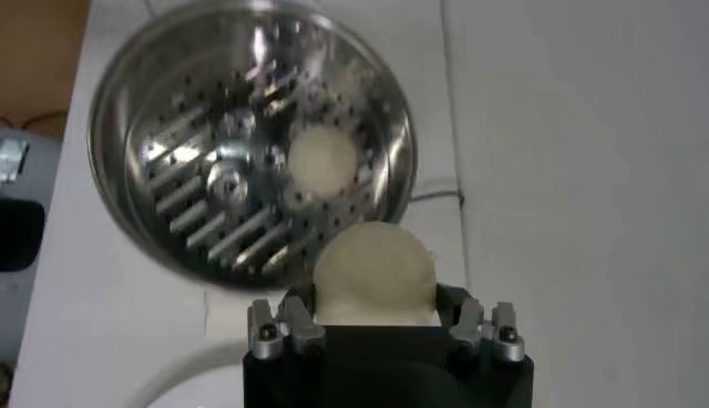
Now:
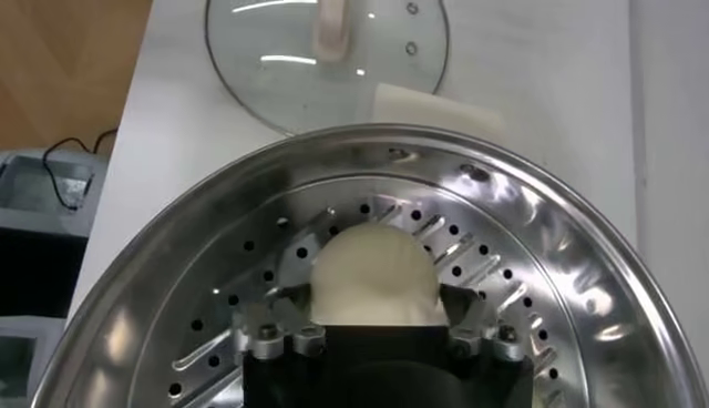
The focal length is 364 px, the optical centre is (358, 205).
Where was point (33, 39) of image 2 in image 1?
out of view
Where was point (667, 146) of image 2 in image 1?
[465, 88]
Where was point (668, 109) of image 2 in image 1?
[465, 65]
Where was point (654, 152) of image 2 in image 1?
[457, 91]
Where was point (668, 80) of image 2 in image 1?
[463, 48]
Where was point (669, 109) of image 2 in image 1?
[465, 65]
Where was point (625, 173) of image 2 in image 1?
[441, 104]
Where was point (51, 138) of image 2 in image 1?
out of view
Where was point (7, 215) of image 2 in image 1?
out of view
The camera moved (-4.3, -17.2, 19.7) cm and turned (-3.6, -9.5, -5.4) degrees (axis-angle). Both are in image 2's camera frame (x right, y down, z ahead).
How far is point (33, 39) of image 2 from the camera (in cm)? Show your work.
Same point in image 1: out of view, so can't triangulate
Depth by eye ≈ 109.1 cm
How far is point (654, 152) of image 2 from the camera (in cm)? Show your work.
Same point in image 1: (457, 91)
Lens distortion: small
Without the rotation = (457, 91) rotated by (3.6, 9.5, 5.4) degrees = (541, 71)
Parallax in x = 541 - 654 = -113 px
Pixels from centre = 541 - 358 = 183 px
Depth = (focal length × move right - pixels from centre × move ahead) / parallax = (364 × (-4.3) - 183 × 19.7) / (-113) = (-1565.2 - 3605.1) / (-113) = -5170.3 / (-113) = 45.8 cm
